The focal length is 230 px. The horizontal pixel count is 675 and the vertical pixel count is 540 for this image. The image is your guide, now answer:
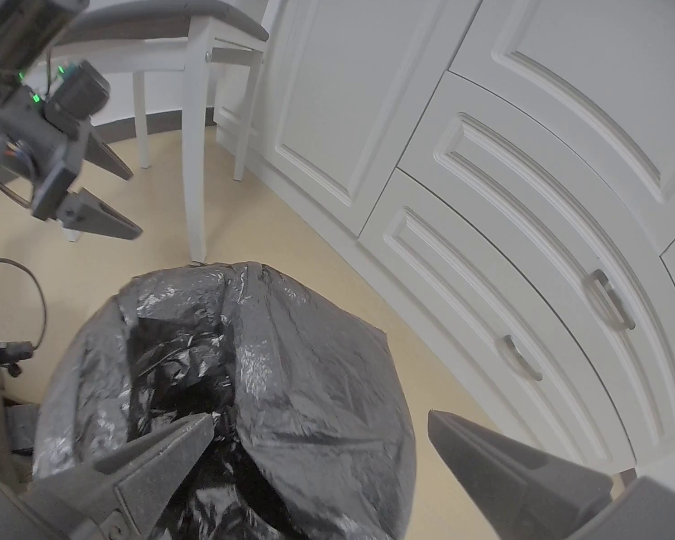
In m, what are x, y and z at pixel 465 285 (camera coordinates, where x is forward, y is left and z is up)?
(0.393, -0.227, -0.023)

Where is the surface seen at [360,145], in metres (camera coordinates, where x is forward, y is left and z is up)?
(0.443, -0.047, 0.245)

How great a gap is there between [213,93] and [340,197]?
86.3 centimetres

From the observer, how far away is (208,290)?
139 millimetres

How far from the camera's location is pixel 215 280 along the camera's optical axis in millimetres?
146

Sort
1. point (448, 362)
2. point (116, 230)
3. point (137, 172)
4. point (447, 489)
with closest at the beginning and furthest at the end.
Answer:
point (116, 230) → point (447, 489) → point (448, 362) → point (137, 172)

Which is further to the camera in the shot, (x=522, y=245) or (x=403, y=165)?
(x=403, y=165)

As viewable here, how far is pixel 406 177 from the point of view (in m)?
0.404

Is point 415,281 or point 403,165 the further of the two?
point 415,281

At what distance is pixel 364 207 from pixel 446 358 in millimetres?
367

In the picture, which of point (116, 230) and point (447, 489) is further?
point (447, 489)

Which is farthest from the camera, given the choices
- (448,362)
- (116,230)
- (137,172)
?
(137,172)

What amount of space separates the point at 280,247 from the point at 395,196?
28.1 centimetres

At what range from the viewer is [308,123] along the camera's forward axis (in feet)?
1.658

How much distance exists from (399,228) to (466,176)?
0.158 metres

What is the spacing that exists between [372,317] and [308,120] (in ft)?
1.552

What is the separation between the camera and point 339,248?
23.26 inches

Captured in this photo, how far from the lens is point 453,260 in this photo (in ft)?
1.303

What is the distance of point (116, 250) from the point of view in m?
0.378

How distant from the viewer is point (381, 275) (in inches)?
20.72

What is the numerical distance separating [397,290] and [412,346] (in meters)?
0.126

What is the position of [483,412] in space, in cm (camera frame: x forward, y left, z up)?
(42.7, -33.9, -30.7)

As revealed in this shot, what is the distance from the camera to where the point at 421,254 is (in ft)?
1.428
